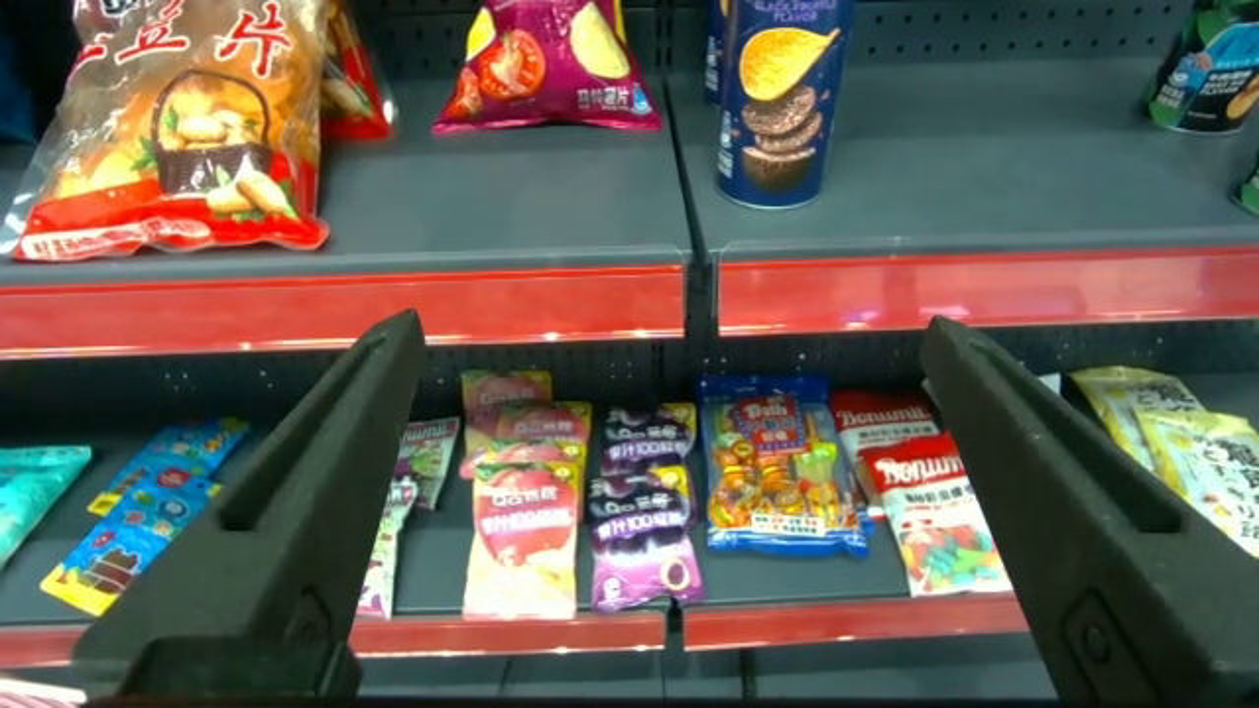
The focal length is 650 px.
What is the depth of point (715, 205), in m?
0.40
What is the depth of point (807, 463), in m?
0.71
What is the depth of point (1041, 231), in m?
0.35
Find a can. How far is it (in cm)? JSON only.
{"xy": [789, 32], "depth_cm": 32.7}
